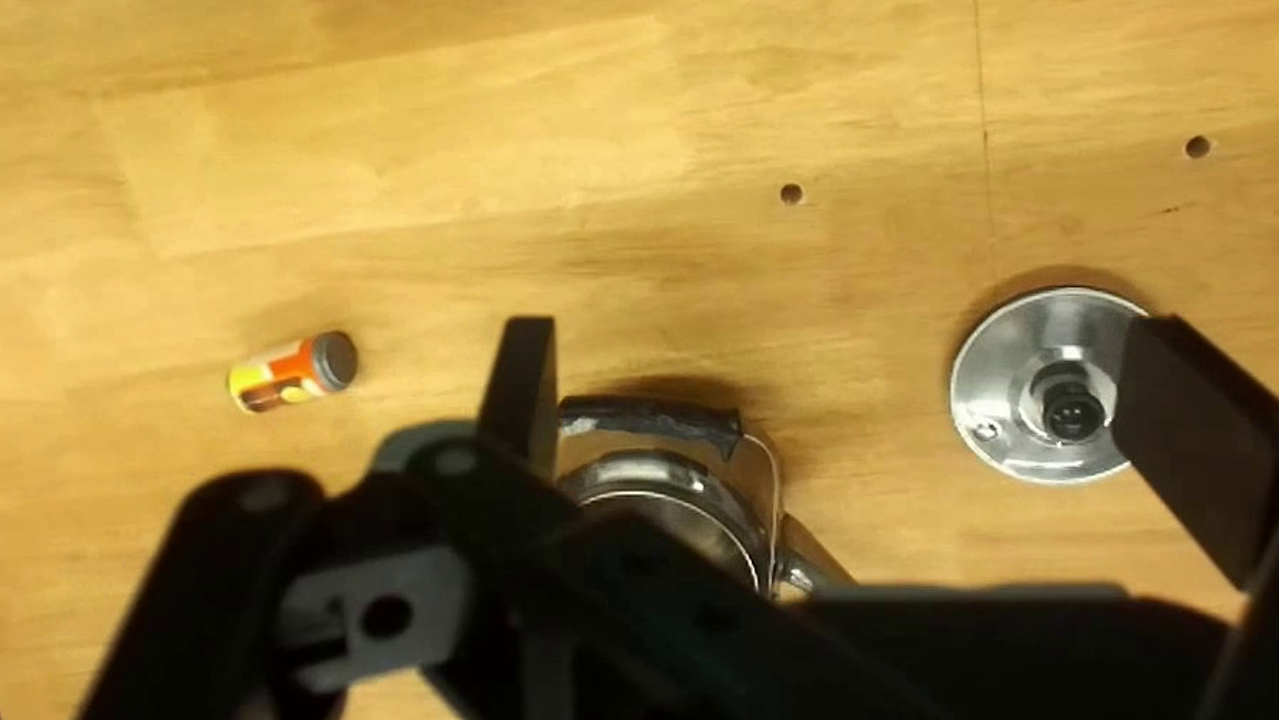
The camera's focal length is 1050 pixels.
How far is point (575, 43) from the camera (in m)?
0.440
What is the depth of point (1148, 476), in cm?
15.4
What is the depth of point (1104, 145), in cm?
42.0
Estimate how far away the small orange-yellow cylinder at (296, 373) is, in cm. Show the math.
Real size ~ 6.2 cm
Opposite edges: (232, 397), (356, 352)
Apparent size = sqrt((356 - 232)**2 + (397 - 352)**2) = 132 px
Distance = focal length * real size / apparent size = 1050 * 6.2 / 132 = 49.3 cm
